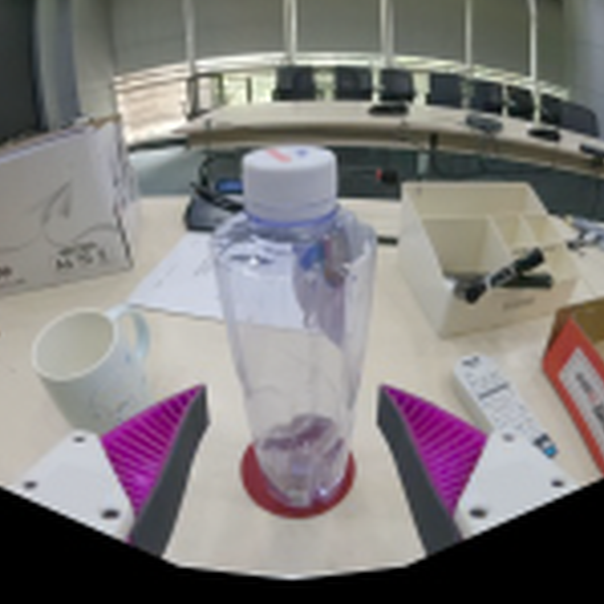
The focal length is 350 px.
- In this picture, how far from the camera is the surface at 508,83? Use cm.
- 412.4cm
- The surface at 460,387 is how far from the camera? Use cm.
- 30.4cm
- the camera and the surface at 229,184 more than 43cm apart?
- yes
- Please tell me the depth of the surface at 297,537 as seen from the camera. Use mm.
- 216mm
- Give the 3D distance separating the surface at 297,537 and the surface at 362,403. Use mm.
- 139mm
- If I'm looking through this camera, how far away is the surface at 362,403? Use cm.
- 31.4cm
